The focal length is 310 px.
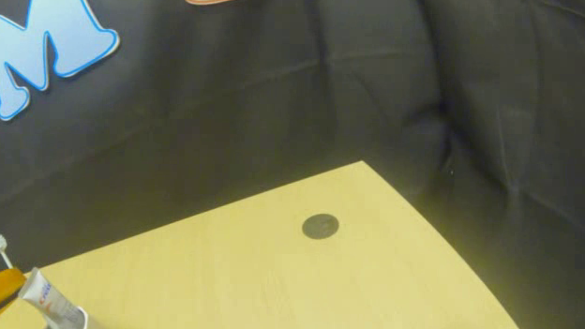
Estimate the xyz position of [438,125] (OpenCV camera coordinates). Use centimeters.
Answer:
(31.1, -11.4, 61.3)

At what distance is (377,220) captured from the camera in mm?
424

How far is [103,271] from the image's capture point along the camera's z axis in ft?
1.355

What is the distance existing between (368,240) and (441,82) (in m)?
0.414

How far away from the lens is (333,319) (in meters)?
0.284

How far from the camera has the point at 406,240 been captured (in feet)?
1.239

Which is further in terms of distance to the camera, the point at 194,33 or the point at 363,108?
the point at 363,108

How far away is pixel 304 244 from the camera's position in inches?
15.95

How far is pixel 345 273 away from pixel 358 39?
471 millimetres

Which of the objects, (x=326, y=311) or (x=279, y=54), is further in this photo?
(x=279, y=54)

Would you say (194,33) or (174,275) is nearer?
(174,275)

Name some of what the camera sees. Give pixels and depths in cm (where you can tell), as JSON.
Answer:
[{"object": "toothpaste tube", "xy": [50, 306], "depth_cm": 20.0}, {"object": "toothbrush", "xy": [2, 248]}, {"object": "desktop", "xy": [301, 291], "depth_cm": 32.8}]

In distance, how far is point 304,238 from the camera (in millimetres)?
416

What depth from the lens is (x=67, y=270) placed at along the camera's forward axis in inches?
17.11

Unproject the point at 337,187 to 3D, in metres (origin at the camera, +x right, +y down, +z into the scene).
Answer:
(0.077, 0.042, 0.518)

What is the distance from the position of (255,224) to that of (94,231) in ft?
1.288

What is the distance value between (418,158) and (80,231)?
77.3 cm

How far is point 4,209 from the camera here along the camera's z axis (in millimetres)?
497
